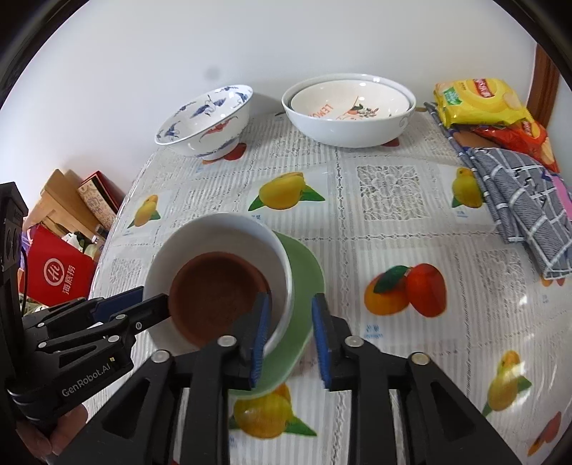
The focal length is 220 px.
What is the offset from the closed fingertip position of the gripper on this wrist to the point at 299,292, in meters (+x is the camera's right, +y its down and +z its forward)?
(0.006, 0.001, 0.038)

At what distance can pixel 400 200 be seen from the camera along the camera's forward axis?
226 millimetres

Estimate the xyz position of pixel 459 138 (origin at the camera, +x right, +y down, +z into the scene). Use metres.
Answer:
(0.271, -0.169, 0.244)

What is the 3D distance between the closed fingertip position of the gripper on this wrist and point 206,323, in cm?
6.4

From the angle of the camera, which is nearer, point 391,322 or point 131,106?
point 391,322

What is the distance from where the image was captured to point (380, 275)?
0.19 meters

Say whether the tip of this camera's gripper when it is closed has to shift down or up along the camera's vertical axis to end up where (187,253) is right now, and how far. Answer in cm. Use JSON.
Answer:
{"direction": "up", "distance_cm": 2.8}

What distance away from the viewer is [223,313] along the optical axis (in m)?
0.14

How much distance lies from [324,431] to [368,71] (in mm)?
514

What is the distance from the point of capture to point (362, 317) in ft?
0.58

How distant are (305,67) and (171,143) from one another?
26.9cm

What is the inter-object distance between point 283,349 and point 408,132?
349mm

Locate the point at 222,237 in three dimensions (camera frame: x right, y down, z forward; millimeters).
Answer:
(-54, -5, 170)

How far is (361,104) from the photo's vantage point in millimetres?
311

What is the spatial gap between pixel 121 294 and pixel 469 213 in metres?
0.36

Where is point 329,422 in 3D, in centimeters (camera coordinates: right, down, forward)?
(3.2, 14.9, 13.7)

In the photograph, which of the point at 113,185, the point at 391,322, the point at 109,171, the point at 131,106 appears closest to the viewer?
the point at 391,322

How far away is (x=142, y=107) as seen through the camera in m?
0.35

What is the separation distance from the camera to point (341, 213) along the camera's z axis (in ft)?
0.76

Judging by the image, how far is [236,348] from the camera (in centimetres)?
7.6

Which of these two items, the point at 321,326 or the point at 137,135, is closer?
the point at 321,326

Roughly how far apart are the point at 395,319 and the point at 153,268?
0.21m

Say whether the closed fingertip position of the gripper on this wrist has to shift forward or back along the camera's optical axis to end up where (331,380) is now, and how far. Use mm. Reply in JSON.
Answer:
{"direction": "back", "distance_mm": 64}

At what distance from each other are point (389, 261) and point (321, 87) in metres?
0.31

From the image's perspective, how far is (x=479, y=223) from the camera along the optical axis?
18.8 cm

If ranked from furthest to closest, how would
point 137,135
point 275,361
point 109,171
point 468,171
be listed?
point 109,171, point 137,135, point 468,171, point 275,361

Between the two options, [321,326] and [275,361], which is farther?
[275,361]
